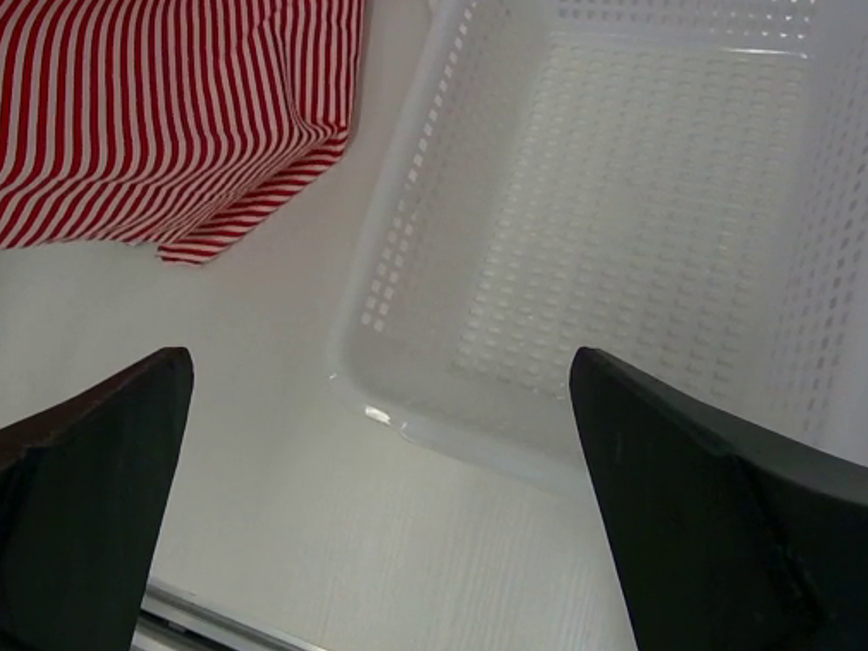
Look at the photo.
Input: Question for the scene: gripper goes 40 centimeters ahead in its facing direction — is the red-and-white cloth @ (141, 115) still beyond it? (yes/no)
Output: no
Input: Left or right: where is the red-and-white cloth @ (141, 115) relative to the jaws?
Output: left
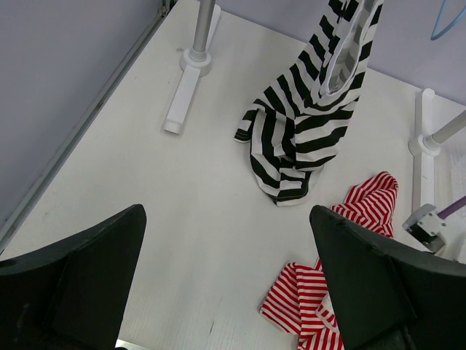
Input: Question for the scene: gripper goes 10 centimeters ahead in its facing direction — is the red-and-white cloth @ (296, 304) still beyond it? (yes/no)
Output: no
Input: Left or right: where is the red-and-white cloth @ (296, 304) relative to the jaws?
Output: right
